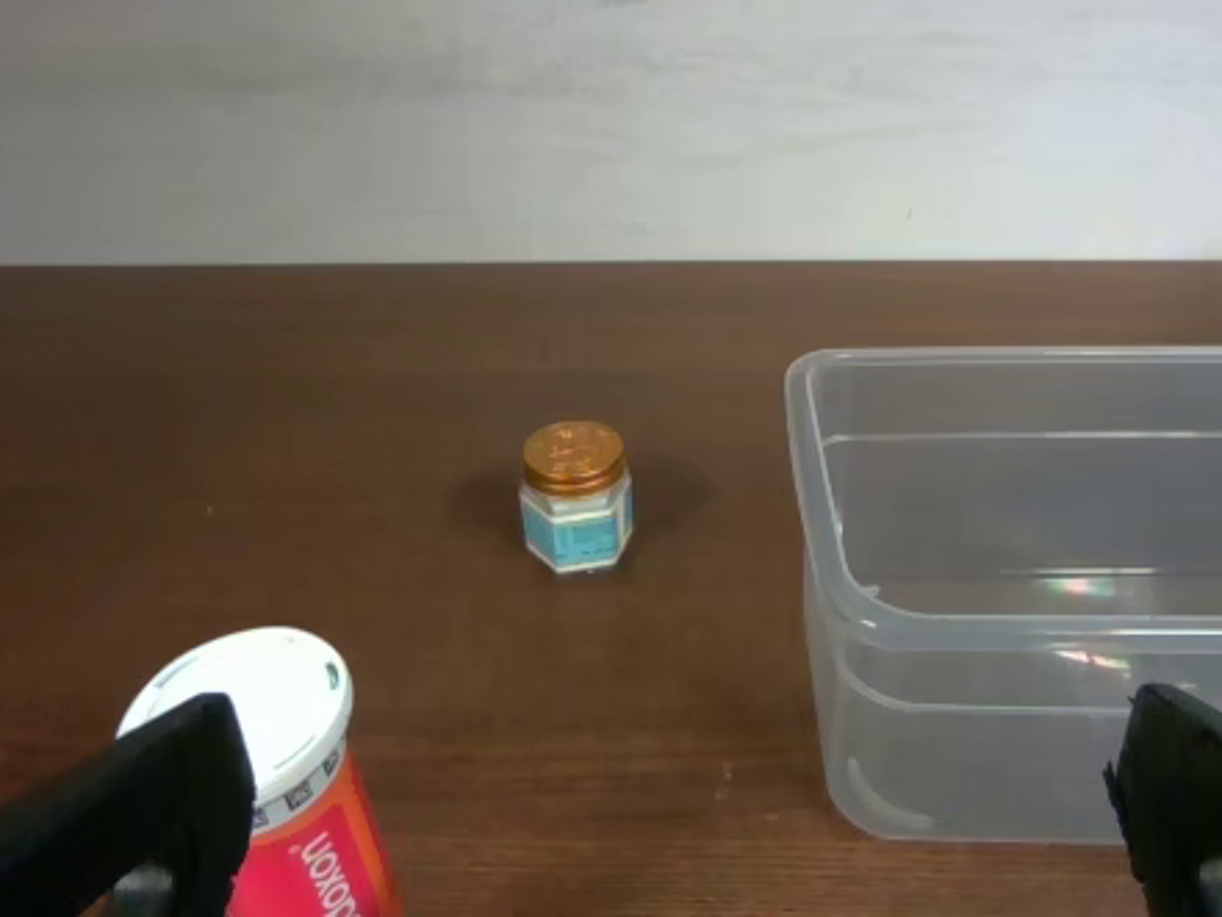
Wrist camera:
Starting at the camera, which would the arm touch after the shorter straight move, the gold-lidded Tiger Balm jar at 574,500 or the white cap at 275,666?
(A) the gold-lidded Tiger Balm jar
(B) the white cap
B

Going from the top of the image toward the bottom, which do you get to later: the gold-lidded Tiger Balm jar at 574,500 or the white cap at 275,666?
(A) the gold-lidded Tiger Balm jar
(B) the white cap
B

Tap the gold-lidded Tiger Balm jar at 574,500 on its side farthest from the white cap at 275,666. Does it scoot right or left as the camera sees it?
(A) left
(B) right
A

If the gold-lidded Tiger Balm jar at 574,500 were in the middle of the frame, which direction, left or right, would the camera turn to put the white cap at 275,666 there instead?
(A) left
(B) right
A

